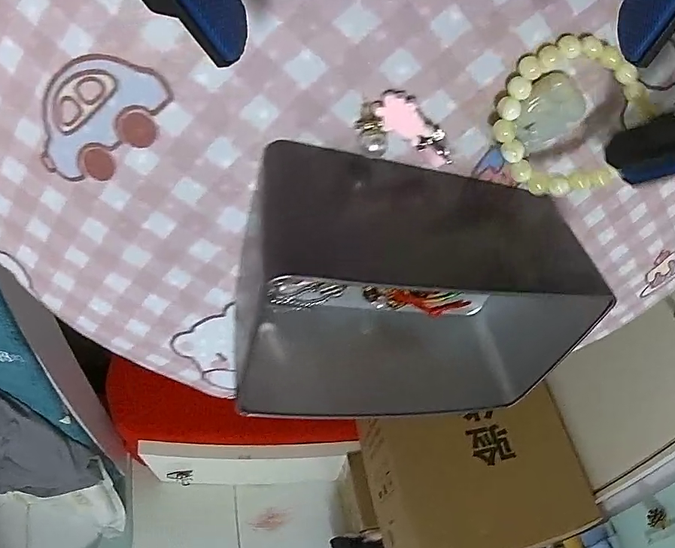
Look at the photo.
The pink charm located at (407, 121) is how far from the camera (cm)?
About 16.5 cm

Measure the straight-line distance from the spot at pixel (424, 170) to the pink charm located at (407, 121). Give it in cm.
About 2.9 cm

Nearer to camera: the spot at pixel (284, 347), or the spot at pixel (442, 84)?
The spot at pixel (442, 84)

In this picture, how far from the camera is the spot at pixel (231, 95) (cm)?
About 15.5 cm

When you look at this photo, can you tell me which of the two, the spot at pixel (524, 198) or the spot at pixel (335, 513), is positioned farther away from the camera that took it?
The spot at pixel (335, 513)

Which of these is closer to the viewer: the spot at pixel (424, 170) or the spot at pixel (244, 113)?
The spot at pixel (244, 113)

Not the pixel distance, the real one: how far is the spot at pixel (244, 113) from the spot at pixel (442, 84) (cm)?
About 7.5 cm

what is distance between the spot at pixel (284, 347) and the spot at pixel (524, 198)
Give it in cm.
About 13.3 cm

